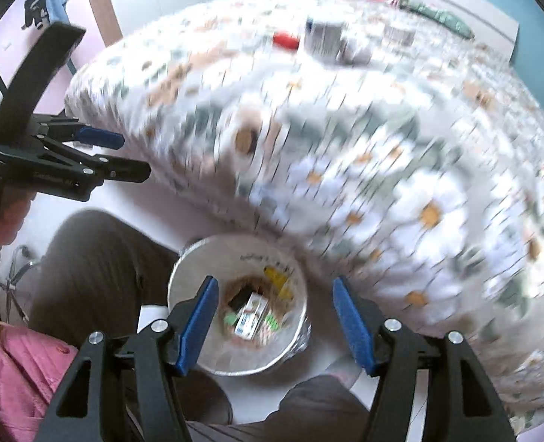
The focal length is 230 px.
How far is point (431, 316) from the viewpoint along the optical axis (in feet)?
0.531

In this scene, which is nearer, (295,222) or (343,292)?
(343,292)

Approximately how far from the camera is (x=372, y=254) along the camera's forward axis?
0.178 m

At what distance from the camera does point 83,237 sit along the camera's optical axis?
0.784ft

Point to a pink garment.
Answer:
[12, 376]

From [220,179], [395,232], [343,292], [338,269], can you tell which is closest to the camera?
[343,292]

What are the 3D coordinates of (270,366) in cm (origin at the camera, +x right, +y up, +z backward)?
(-0.3, -22.6, -30.6)

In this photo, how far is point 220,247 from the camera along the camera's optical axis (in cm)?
43.9

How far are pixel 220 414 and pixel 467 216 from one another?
2.062ft

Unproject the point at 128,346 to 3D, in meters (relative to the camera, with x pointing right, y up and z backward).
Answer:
(-0.054, -0.046, -0.063)

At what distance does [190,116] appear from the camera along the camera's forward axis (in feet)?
0.774

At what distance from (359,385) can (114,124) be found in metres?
0.855

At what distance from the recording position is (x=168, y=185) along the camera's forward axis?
17.20 inches

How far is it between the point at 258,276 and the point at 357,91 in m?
0.503

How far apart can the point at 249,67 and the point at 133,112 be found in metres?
0.194

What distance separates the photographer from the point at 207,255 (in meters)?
0.439

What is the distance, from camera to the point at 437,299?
0.496 ft

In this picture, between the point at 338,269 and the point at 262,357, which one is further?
the point at 262,357
